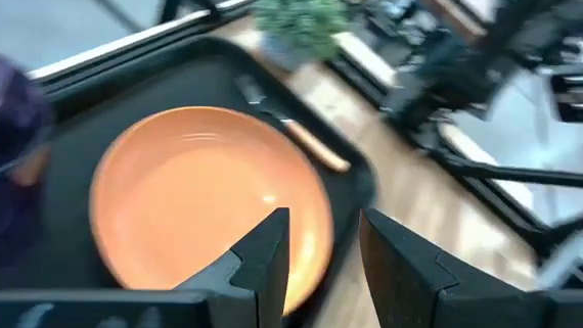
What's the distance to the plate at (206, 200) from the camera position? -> Its depth is about 37.0 centimeters.
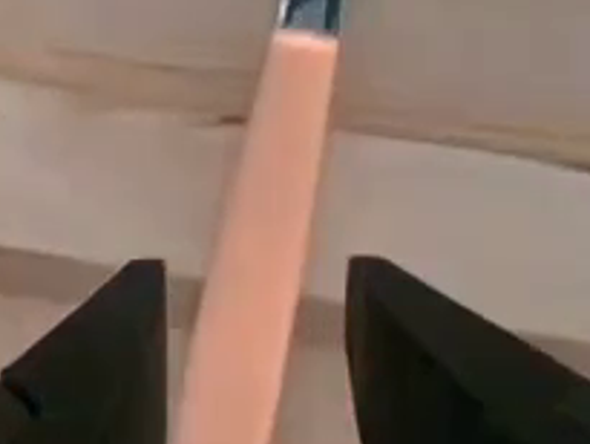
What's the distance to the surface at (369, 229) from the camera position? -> Its depth is about 17.9 centimeters.
